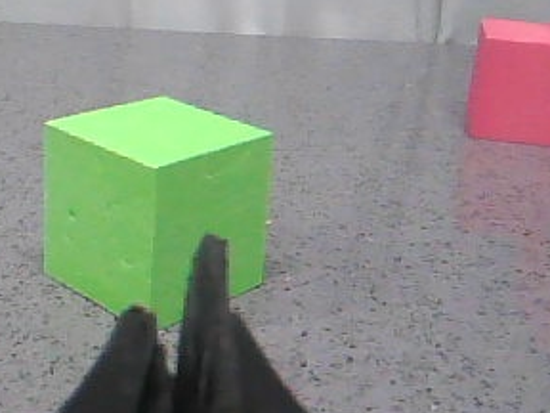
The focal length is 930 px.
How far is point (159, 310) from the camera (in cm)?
32.1
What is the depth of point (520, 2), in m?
0.783
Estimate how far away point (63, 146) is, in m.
0.333
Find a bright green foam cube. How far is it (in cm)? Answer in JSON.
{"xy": [148, 176], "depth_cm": 30.4}
